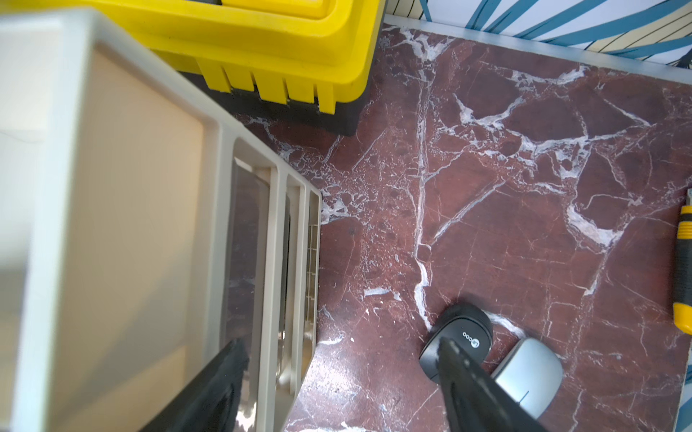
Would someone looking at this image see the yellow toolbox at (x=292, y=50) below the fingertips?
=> No.
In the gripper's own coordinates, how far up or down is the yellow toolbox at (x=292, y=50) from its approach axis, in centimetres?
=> Up: 10.8 cm.
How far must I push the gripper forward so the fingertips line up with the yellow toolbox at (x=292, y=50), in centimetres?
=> 14.5 cm.
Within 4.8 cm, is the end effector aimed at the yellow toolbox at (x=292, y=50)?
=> No.
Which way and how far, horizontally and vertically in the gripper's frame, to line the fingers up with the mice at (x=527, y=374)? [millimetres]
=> Right: 215 mm, down: 192 mm.
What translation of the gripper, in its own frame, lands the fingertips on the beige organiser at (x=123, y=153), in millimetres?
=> Left: 62 mm, up: 71 mm, forward: 5 mm.
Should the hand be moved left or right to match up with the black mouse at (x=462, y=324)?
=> Right.
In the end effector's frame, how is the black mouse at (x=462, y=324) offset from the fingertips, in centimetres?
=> Right: 14.2 cm, down: 14.8 cm, forward: 13.8 cm.
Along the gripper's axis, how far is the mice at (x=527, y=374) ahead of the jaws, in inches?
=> 4.4 in.
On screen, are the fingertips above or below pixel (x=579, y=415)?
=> Above.
